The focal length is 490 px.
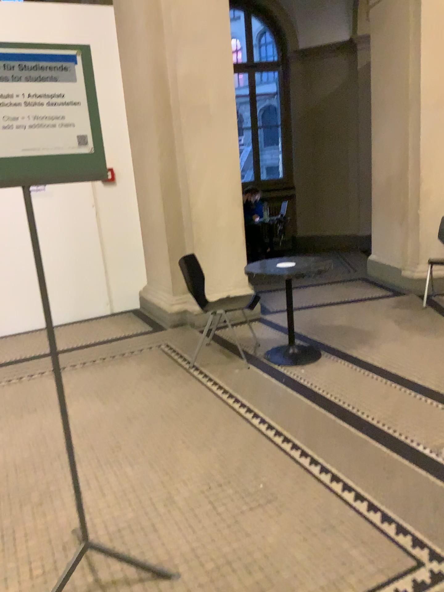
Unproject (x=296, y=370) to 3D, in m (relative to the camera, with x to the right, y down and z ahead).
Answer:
(0.53, 0.56, 3.44)

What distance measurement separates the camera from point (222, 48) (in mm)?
4340

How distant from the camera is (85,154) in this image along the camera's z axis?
1.54 meters

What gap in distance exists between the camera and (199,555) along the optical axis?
72.8 inches

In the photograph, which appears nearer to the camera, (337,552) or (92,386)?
(337,552)

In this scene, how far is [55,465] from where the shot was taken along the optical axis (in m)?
2.55

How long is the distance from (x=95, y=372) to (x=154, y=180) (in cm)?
191

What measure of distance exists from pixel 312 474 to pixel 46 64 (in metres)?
1.97

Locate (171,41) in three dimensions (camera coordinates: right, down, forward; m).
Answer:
(-0.43, -2.14, 4.25)

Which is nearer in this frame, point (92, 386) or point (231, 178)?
point (92, 386)

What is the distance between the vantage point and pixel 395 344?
12.3 ft

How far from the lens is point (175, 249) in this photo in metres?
4.78

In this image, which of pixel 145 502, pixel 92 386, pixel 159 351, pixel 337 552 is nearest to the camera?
pixel 337 552

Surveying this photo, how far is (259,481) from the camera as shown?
7.42ft

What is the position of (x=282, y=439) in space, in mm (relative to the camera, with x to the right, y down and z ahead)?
(322, 790, 2590)

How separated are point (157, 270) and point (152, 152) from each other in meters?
1.15

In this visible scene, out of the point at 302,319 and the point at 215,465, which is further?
the point at 302,319

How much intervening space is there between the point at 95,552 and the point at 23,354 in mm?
2837

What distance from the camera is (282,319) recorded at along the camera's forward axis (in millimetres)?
4582

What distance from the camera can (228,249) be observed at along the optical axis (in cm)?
475

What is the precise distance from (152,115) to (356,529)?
373 cm

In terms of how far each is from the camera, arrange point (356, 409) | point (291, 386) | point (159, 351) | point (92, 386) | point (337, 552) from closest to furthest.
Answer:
point (337, 552) < point (356, 409) < point (291, 386) < point (92, 386) < point (159, 351)

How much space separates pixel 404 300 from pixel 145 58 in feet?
10.8
